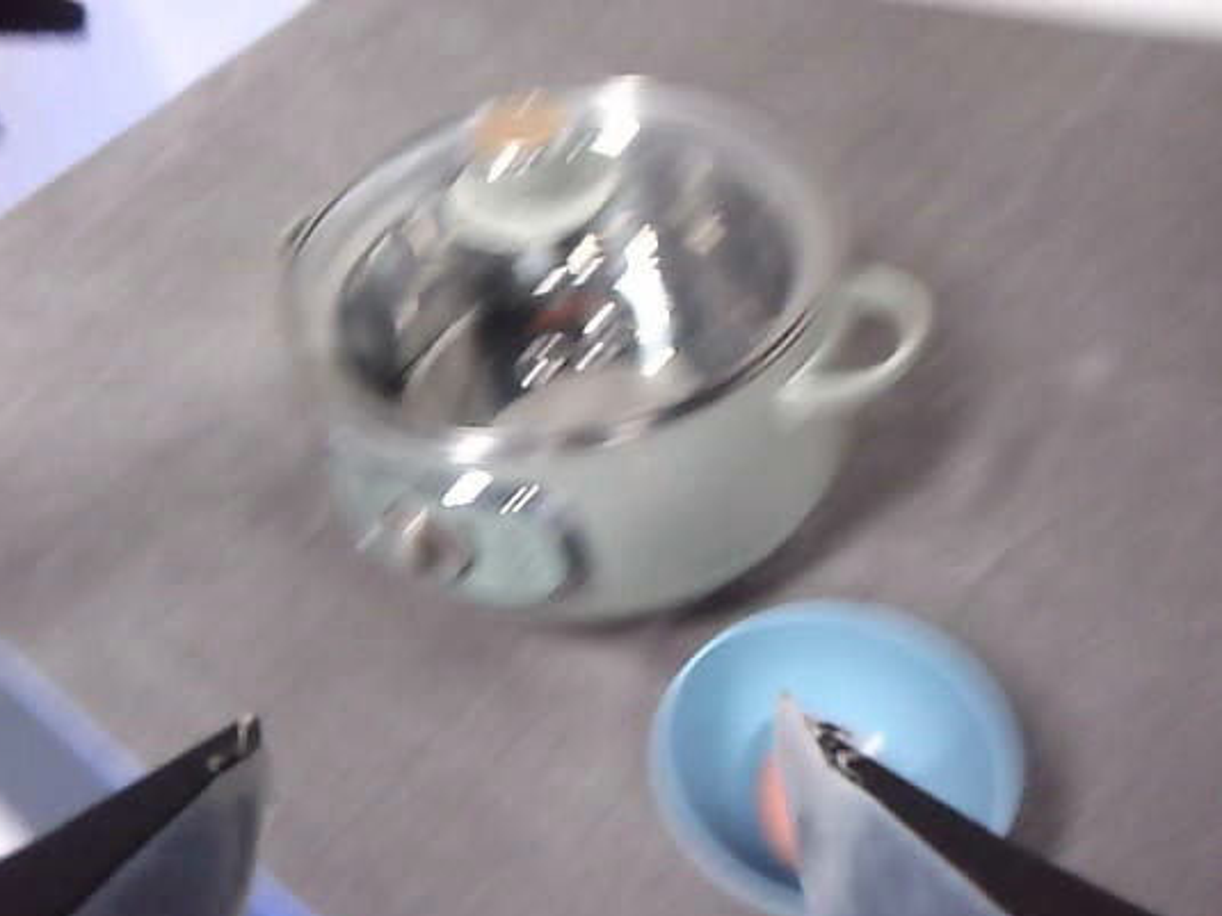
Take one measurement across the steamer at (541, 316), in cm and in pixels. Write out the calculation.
Real size ≈ 25.7 cm
Endpoints: (384, 157), (773, 553)
Apparent size = √((773 − 384)² + (553 − 157)²) = 555 px
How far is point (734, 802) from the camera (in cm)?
40.1
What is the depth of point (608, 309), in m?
0.53
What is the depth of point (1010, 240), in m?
0.58
